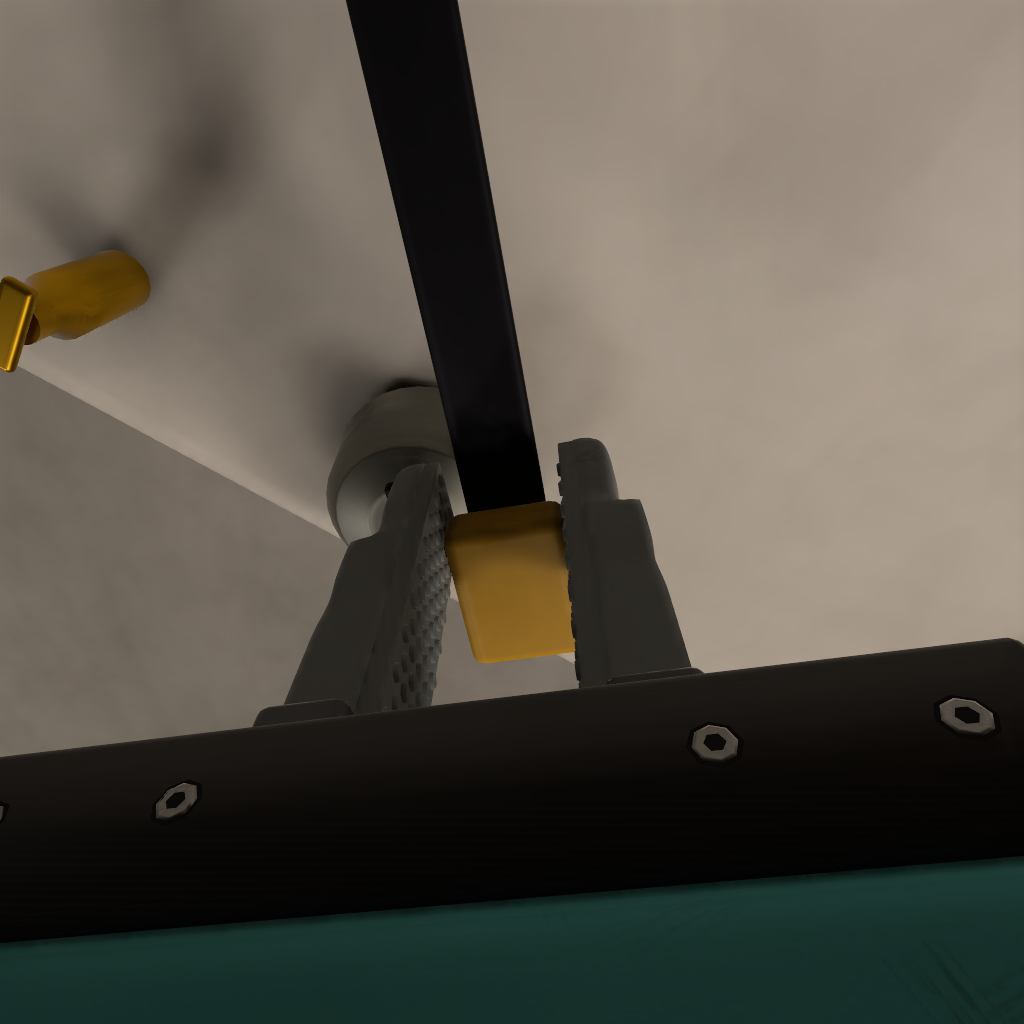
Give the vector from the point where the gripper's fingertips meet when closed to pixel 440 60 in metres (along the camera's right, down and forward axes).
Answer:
(-0.011, -0.070, -0.043)

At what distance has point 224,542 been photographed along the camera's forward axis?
119.9 centimetres

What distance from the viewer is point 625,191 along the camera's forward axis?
170 millimetres

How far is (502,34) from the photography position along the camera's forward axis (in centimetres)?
15.3

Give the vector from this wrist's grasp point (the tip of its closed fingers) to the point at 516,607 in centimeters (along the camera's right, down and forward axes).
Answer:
(0.2, 2.6, -1.1)

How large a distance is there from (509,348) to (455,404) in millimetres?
16

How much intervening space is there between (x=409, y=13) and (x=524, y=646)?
11.9 cm

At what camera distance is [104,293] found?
16.4 cm

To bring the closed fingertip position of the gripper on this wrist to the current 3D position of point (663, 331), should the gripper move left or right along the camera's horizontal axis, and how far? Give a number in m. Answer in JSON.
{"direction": "right", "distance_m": 0.045}

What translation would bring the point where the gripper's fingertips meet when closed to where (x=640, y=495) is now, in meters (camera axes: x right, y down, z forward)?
(0.044, 0.000, 0.063)

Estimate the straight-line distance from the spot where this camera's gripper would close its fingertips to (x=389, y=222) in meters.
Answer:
0.081

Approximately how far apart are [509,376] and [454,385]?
1.1 centimetres

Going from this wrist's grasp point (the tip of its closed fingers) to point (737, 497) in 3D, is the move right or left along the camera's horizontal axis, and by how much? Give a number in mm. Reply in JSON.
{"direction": "right", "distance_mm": 75}

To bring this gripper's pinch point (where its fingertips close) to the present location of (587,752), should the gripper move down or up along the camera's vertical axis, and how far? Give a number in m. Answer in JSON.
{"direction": "down", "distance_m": 0.027}

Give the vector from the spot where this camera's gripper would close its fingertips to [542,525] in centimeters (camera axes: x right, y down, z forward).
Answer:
(0.8, 0.8, -1.9)

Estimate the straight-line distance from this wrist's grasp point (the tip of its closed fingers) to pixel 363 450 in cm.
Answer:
4.6

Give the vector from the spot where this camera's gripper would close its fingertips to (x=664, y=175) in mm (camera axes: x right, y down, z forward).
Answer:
(40, -80, 15)

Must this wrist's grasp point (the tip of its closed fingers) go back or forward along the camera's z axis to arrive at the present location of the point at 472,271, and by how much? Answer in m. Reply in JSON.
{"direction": "back", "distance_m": 0.028}

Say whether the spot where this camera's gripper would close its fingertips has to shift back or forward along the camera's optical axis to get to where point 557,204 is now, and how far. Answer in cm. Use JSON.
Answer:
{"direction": "forward", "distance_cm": 1.9}

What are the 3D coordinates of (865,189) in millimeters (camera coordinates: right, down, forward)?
(91, -83, 168)
